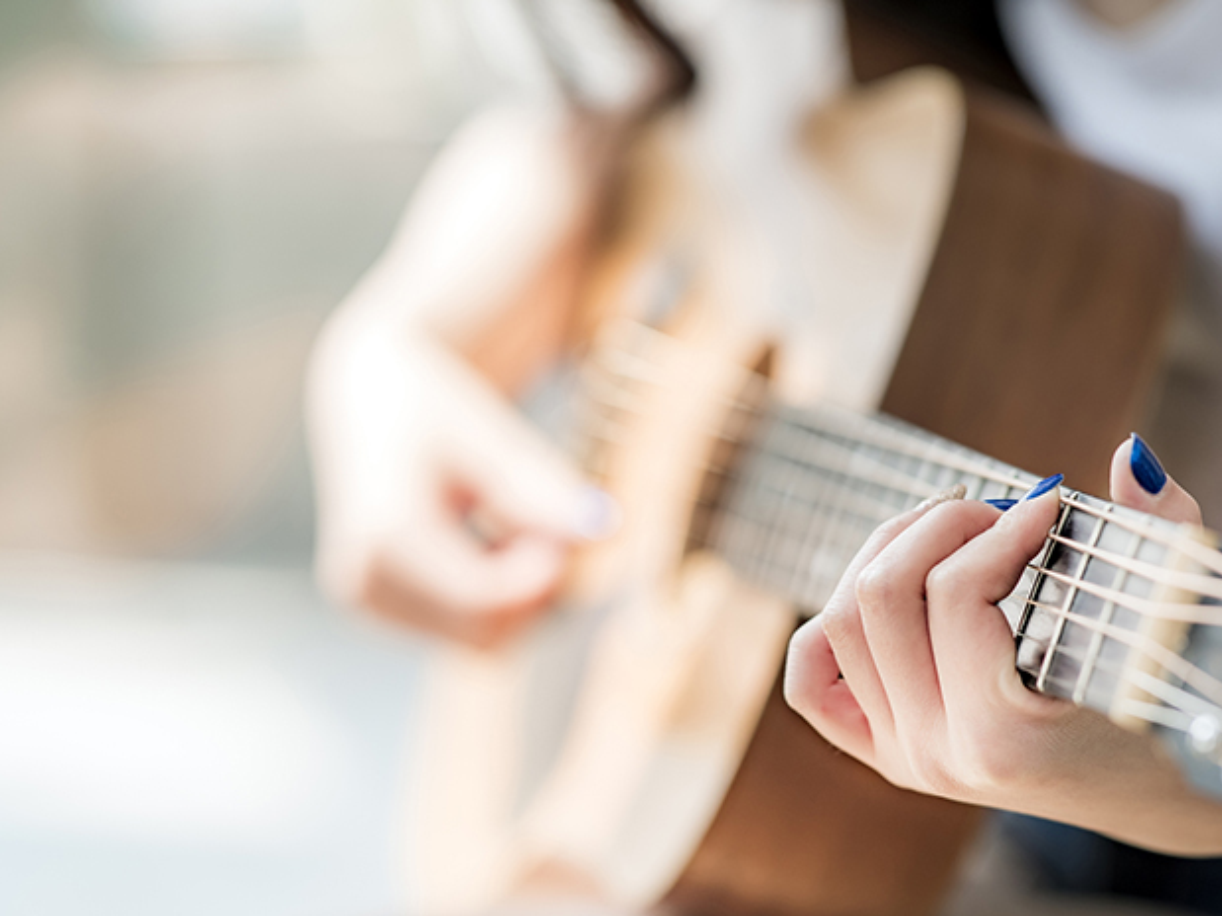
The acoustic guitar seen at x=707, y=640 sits 78 centimeters from the camera.
